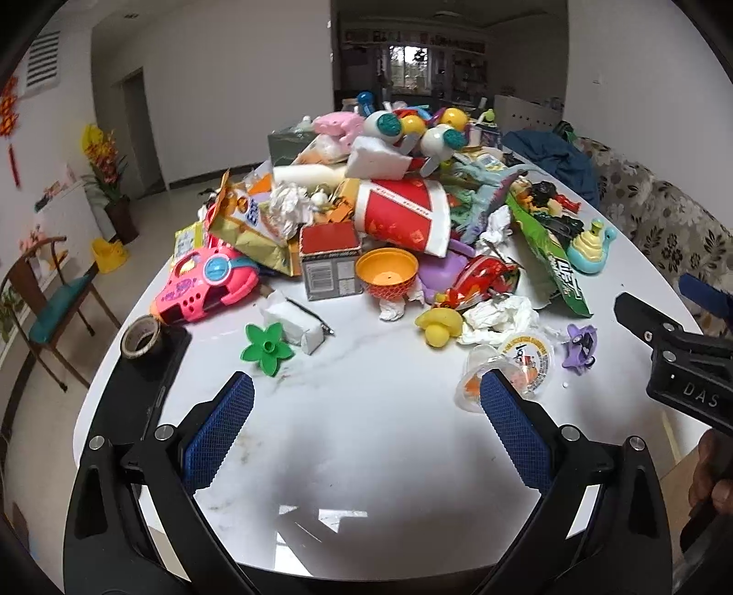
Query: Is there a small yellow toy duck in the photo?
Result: Yes, there is.
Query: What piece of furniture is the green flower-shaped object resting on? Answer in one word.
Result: Table
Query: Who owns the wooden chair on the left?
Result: The photo can't tell.
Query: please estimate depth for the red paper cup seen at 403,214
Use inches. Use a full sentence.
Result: From where the picture was taken, the red paper cup seen at 403,214 is about 9 inches away.
